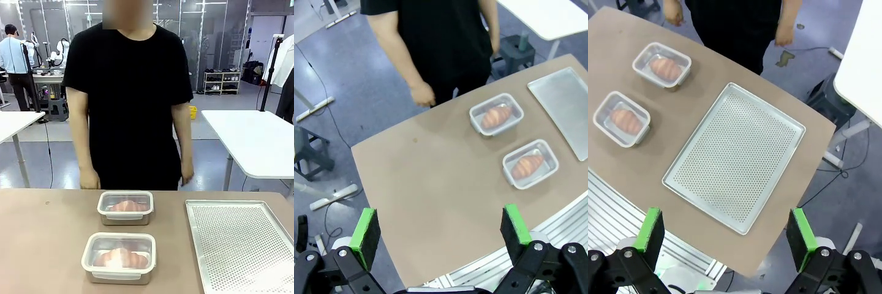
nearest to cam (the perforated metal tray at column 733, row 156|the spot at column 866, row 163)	The perforated metal tray at column 733, row 156.
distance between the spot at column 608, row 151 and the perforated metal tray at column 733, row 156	42.4 cm.
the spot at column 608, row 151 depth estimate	66.4 cm.
